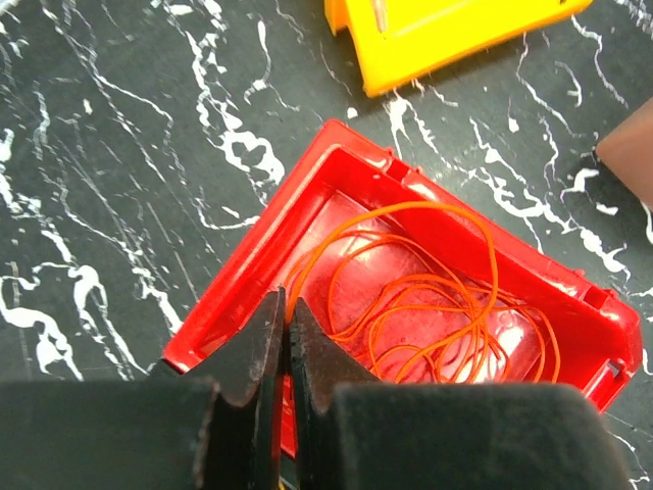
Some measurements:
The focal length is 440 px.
Give the depth of the spot at pixel x=273, y=268 relative to the camera. Its depth is about 22.5 centimetres.
Give the depth of the spot at pixel x=219, y=80 relative to the camera. Its depth is about 26.2 centimetres.
Give the depth of the spot at pixel x=142, y=374 relative to the camera. Its depth is about 25.2 centimetres.
Give the depth of the spot at pixel x=184, y=203 relative to the camera. Its depth is about 25.8 centimetres.
Give the depth of the spot at pixel x=257, y=268 relative to the camera. Its depth is about 18.8 centimetres.
Give the depth of the spot at pixel x=500, y=79 relative to the camera. Its depth is about 25.8 centimetres.
Can you measure the spot at pixel x=184, y=203 to the spot at pixel x=568, y=170? It comes to 21.9 centimetres.
